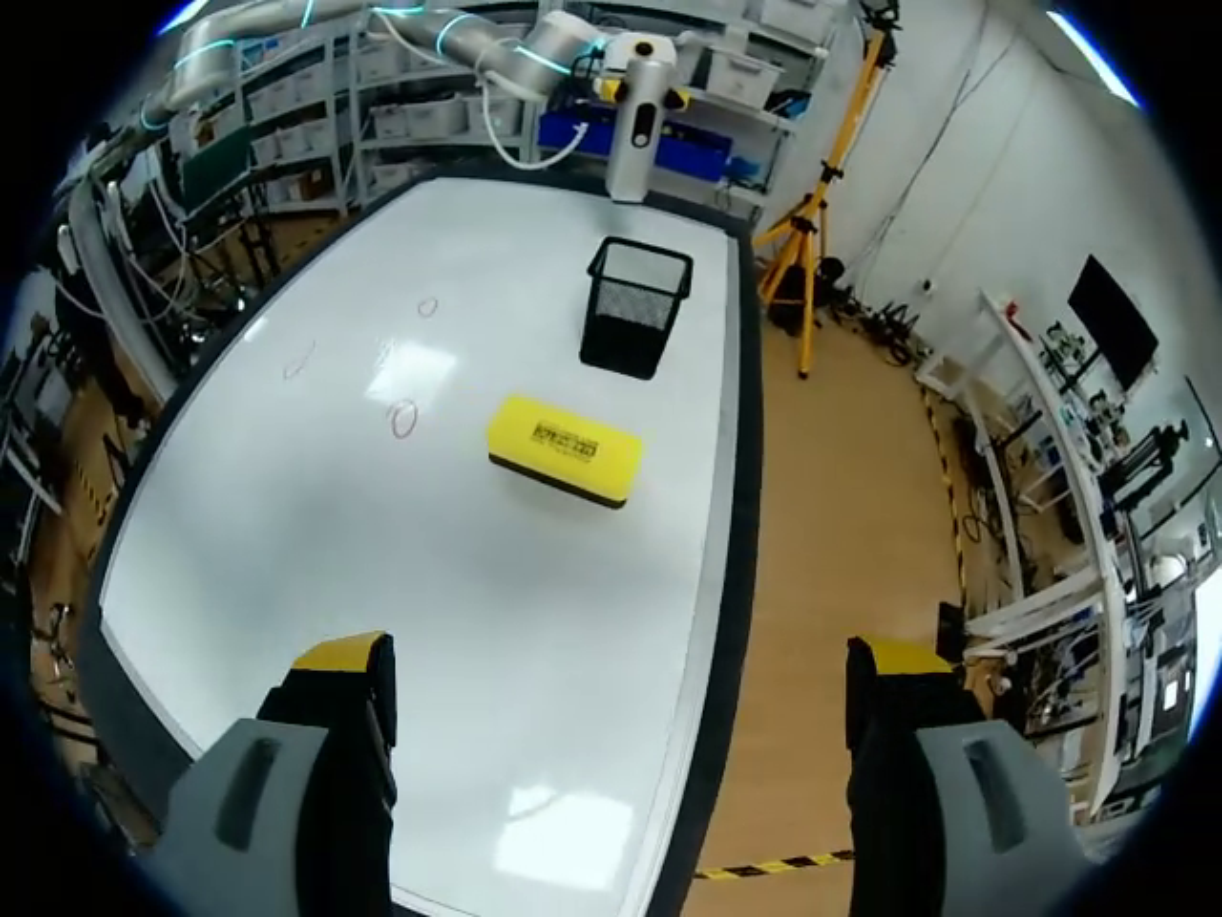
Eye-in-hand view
Q1. length the eraser please
A1. Best guess, 11.0 cm.

Q2. To pick up the eraser, how wide is it across?
A2. I'd say 5.5 cm.

Q3. Give me the range from the camera to the eraser.
A3. The camera is 27.6 cm from the eraser.

